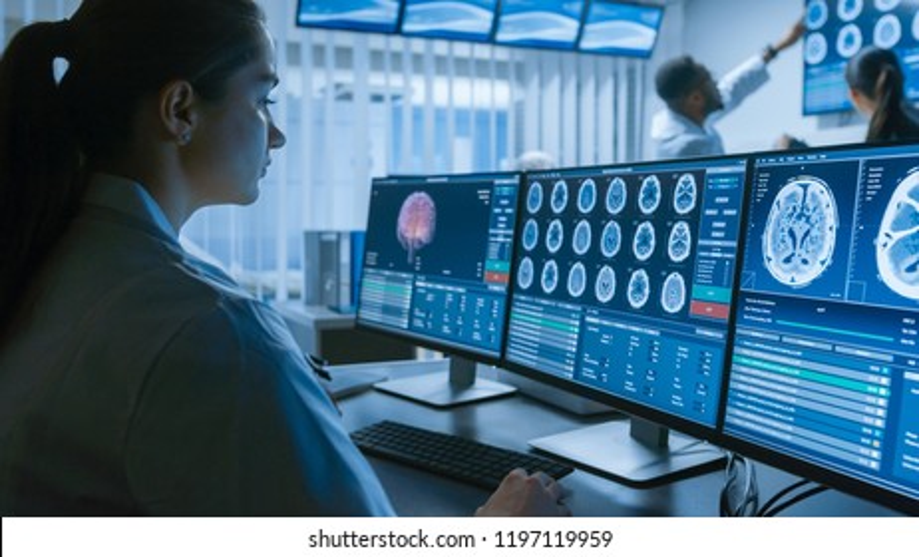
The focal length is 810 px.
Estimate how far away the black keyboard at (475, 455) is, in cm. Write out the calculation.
Endpoints: (356, 430), (555, 479)
True size ≈ 30.7 cm
Apparent size = √((555 − 356)² + (479 − 430)²) = 205 px
Distance = focal length × true size ÷ apparent size = 810 × 30.7 ÷ 205 = 121.3 cm
